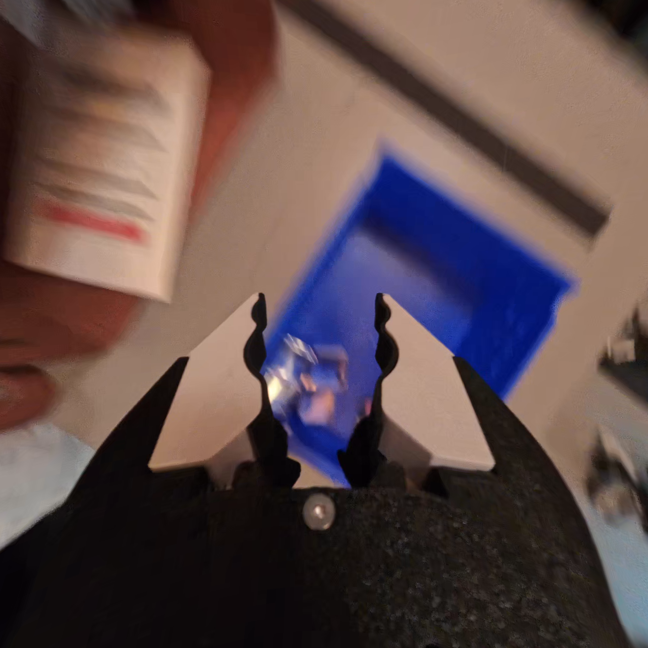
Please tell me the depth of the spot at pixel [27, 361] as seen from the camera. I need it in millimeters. 251 mm
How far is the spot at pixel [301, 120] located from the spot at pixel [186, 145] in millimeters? 138 mm
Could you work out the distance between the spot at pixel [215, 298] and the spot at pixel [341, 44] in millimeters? 333 mm
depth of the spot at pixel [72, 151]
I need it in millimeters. 317 mm
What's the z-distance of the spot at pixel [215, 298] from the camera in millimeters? 337 mm
